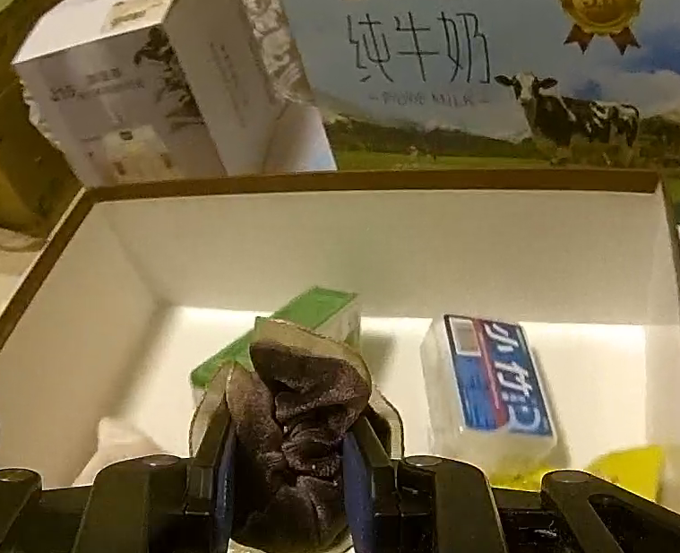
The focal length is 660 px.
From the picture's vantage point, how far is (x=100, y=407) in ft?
1.356

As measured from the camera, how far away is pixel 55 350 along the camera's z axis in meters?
0.374

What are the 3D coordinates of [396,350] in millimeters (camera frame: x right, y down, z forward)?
(34, 45, 403)

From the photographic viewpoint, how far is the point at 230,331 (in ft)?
1.466

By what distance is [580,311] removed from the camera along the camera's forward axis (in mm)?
371

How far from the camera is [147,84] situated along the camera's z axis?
44.1 centimetres

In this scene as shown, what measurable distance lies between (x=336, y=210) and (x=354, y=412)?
24.3cm

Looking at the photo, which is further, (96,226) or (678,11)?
(96,226)

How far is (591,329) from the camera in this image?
0.376 m

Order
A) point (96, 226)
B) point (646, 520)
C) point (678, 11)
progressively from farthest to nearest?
point (96, 226), point (678, 11), point (646, 520)

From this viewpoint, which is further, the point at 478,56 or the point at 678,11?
the point at 478,56

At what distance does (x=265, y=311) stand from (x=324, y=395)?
32.2cm

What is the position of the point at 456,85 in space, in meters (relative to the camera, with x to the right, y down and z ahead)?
(0.074, -0.119, 0.406)

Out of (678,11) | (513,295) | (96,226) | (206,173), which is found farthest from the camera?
(206,173)

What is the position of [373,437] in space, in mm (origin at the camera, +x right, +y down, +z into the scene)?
(6, 29, 117)

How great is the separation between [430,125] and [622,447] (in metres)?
0.238

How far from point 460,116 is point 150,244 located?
21.8 cm

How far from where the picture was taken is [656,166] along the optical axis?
387mm

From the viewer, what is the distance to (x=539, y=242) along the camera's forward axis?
0.341m

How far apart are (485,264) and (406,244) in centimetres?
4.5

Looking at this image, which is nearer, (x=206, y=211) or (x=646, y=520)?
(x=646, y=520)

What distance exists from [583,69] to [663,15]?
61 mm

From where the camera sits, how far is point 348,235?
1.226 ft
